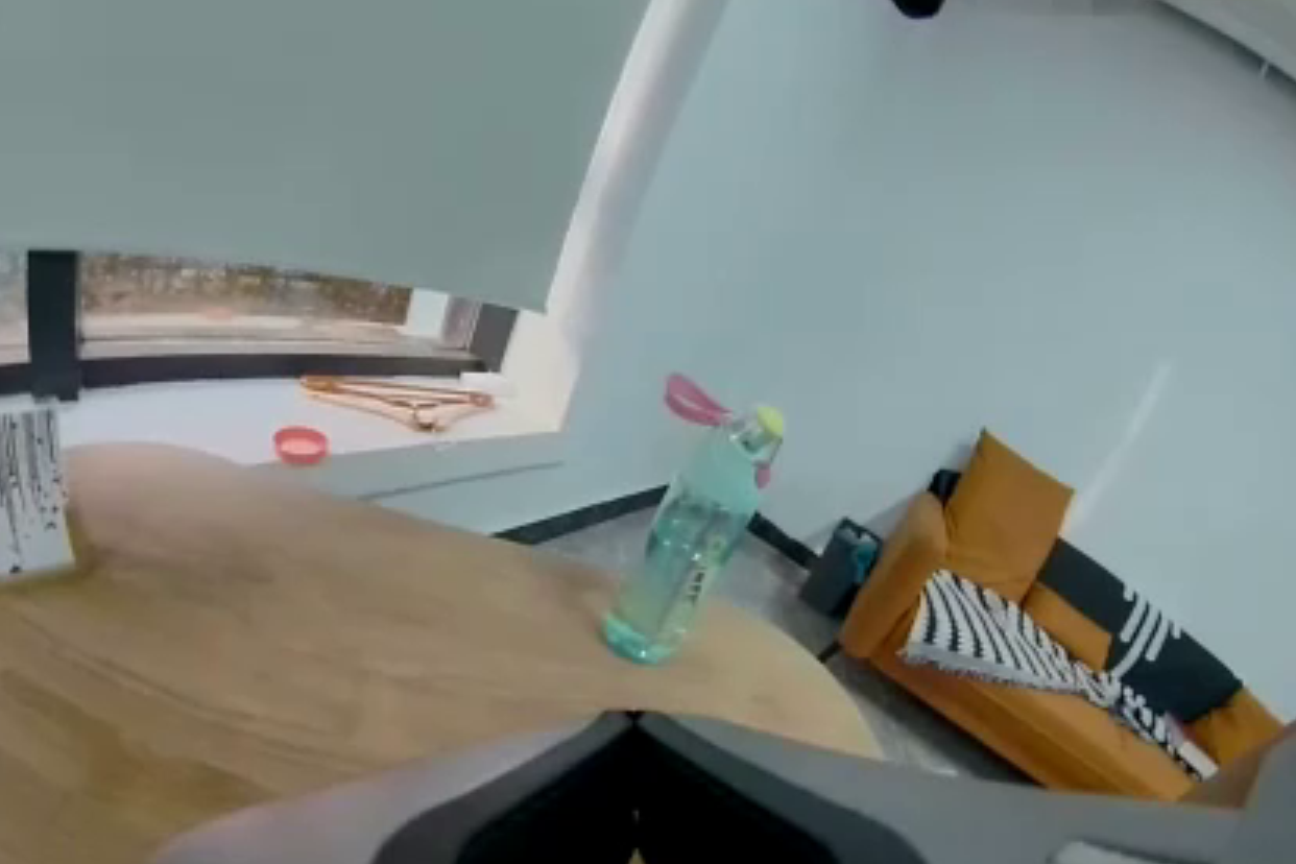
Query: Can I get the width of the bottle? Answer in cm.
Result: Around 7.2 centimeters
